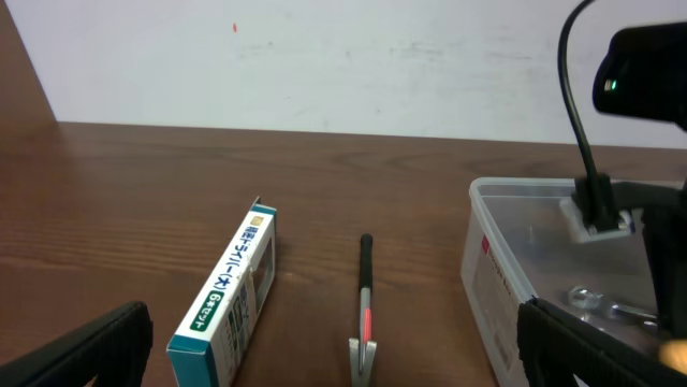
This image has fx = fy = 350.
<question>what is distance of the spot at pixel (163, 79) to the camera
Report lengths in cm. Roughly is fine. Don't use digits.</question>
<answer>Fifty-eight centimetres</answer>
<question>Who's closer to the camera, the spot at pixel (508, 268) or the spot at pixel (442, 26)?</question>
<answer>The spot at pixel (508, 268)</answer>
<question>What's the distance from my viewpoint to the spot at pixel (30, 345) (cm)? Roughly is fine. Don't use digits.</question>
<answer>Twenty-seven centimetres</answer>
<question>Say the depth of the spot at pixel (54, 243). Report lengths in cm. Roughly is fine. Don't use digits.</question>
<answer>Thirty-six centimetres</answer>
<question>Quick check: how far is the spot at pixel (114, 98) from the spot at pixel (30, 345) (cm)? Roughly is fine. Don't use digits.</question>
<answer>Forty-seven centimetres</answer>
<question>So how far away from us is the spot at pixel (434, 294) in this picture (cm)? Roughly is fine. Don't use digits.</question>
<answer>Thirty-two centimetres</answer>
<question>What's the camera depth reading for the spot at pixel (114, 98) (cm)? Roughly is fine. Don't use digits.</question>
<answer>Sixty centimetres</answer>
